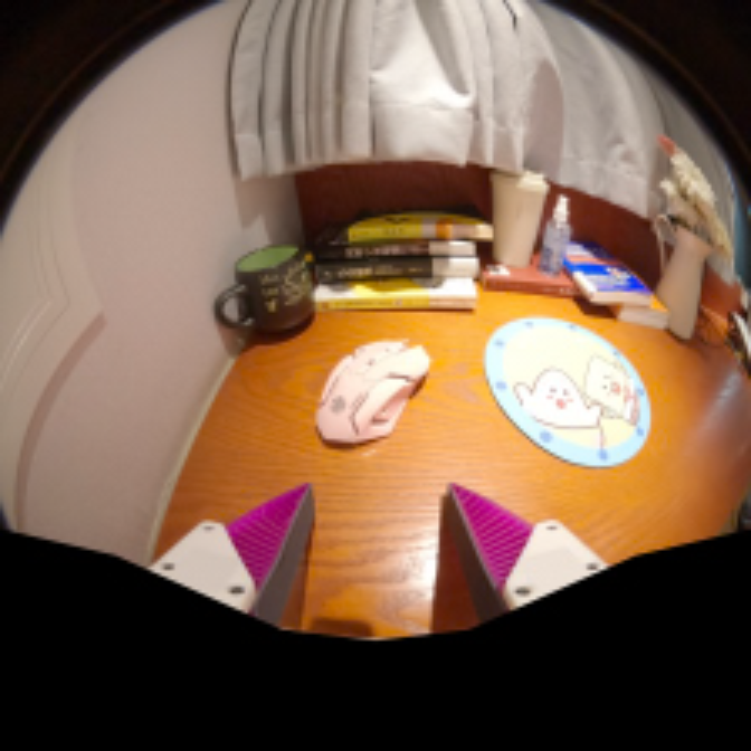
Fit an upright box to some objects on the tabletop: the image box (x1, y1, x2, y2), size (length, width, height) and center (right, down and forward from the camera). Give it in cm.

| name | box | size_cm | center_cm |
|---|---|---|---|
| pink computer mouse | [315, 342, 429, 443] | [11.3, 5.9, 4.0] | [-0.2, 1.3, 25.2] |

